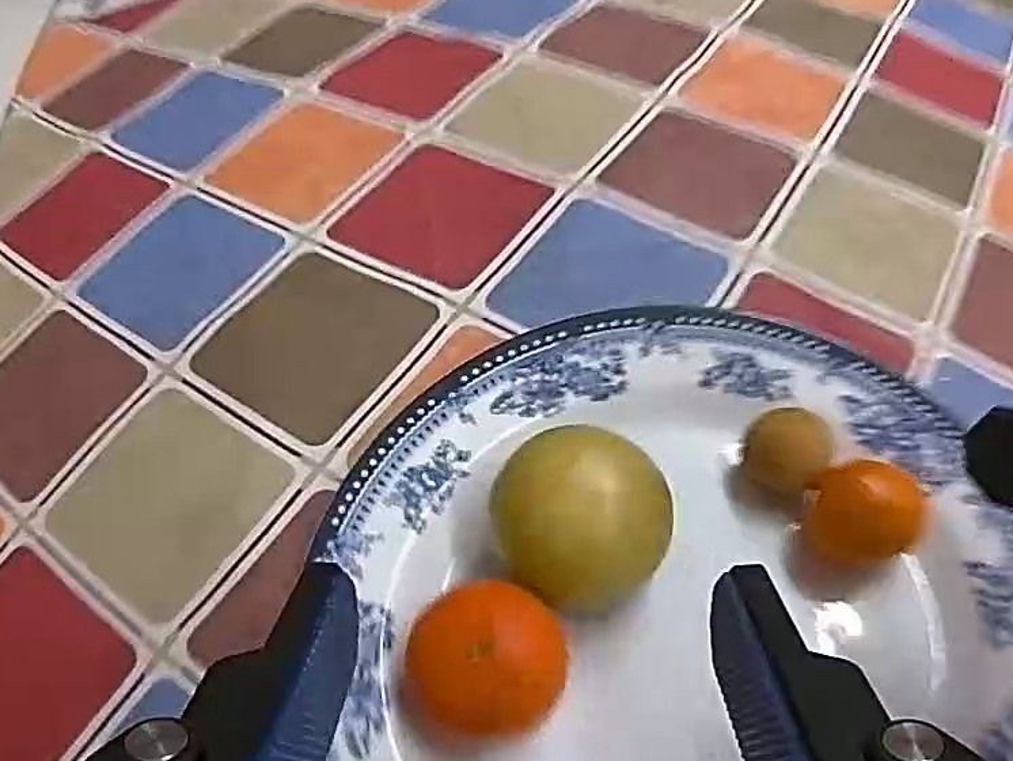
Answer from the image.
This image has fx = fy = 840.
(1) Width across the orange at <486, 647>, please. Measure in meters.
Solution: 0.039 meters
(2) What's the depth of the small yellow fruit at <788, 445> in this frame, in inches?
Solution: 9.1 inches
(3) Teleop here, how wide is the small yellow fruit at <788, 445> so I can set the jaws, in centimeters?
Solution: 2.7 centimeters
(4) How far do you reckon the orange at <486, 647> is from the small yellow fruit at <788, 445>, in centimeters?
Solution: 10.4 centimeters
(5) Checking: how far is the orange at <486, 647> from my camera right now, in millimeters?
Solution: 187 millimeters
